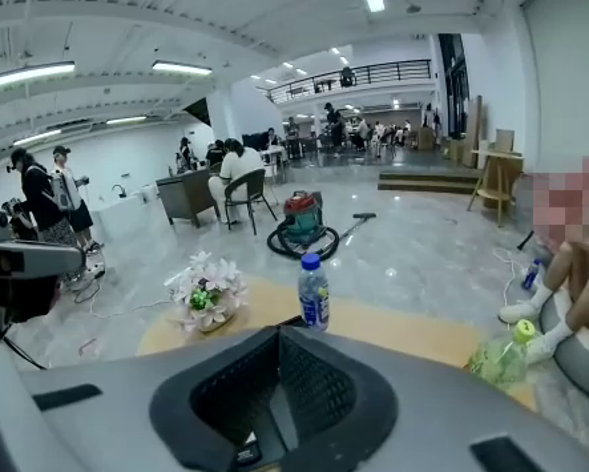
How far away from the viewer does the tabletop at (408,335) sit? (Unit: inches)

17.0 inches.

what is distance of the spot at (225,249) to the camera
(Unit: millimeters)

1943 millimeters.

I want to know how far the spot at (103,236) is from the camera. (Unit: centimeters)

268.6 centimeters.

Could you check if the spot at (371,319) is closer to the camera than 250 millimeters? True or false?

False.

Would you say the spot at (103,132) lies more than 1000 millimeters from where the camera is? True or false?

True.

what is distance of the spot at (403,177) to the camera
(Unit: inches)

123.0 inches.

